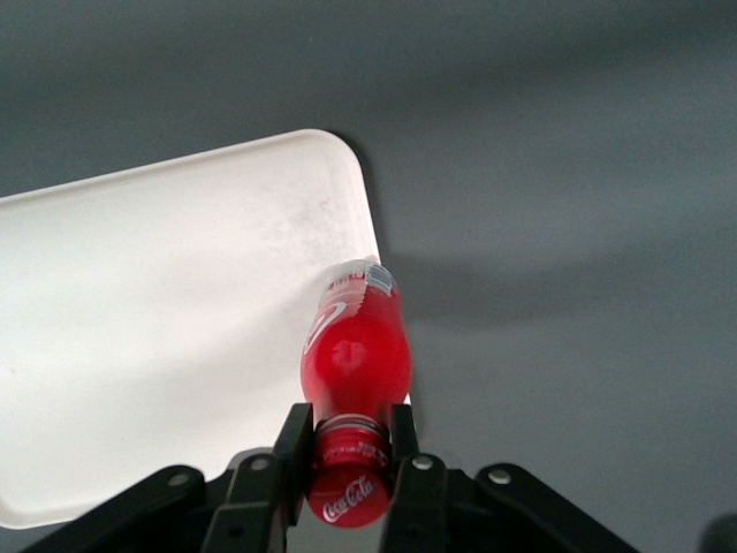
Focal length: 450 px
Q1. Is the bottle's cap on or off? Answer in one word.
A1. On

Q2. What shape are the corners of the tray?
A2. Rounded

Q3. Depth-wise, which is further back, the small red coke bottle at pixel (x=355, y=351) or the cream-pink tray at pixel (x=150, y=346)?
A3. the cream-pink tray

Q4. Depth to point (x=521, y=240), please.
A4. roughly 31.8 centimetres

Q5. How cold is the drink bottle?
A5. Can't tell from the photo

